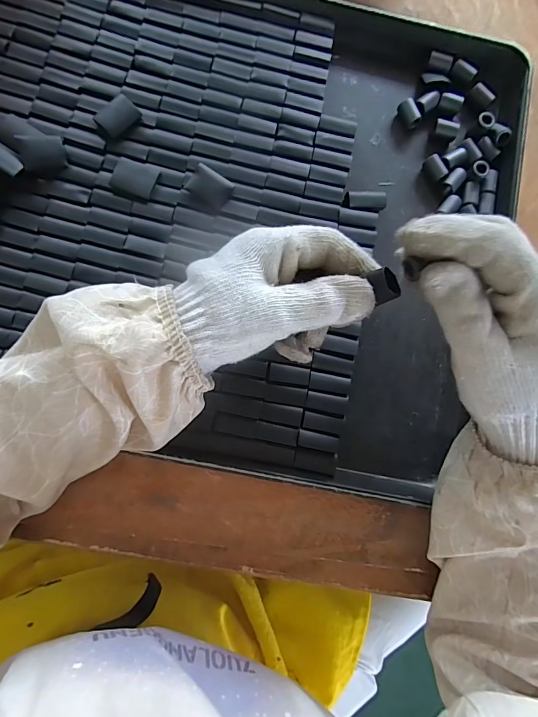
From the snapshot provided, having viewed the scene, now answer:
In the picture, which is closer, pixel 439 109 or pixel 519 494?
pixel 519 494

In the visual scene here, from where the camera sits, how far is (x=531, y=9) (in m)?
0.376

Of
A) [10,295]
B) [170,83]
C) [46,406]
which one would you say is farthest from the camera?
[170,83]

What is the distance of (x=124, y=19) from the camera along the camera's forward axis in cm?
32.3

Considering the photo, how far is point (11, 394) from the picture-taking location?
21.4cm

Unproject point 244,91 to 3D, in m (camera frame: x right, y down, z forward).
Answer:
(-0.020, -0.220, 0.321)

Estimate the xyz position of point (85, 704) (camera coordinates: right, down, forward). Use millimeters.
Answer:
(-87, 164, 184)

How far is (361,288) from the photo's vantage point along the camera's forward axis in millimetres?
214

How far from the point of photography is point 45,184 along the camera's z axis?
29.9 centimetres

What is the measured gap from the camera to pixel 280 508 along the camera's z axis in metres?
0.298

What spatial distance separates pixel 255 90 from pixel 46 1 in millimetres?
186

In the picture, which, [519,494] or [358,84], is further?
[358,84]

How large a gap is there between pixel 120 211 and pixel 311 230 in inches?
6.53

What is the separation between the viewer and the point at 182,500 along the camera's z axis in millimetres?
294

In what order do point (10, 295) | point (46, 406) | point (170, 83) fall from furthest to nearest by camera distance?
point (170, 83) → point (10, 295) → point (46, 406)

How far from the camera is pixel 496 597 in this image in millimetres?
253

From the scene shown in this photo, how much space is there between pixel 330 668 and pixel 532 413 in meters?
0.366

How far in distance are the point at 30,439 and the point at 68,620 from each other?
23.6 centimetres

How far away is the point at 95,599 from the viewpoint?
1.225 ft

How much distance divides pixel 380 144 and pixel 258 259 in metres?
0.211

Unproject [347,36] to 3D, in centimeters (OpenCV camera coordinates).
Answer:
(6.8, -28.1, 34.0)

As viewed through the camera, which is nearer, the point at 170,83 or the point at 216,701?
the point at 216,701

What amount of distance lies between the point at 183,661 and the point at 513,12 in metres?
0.615
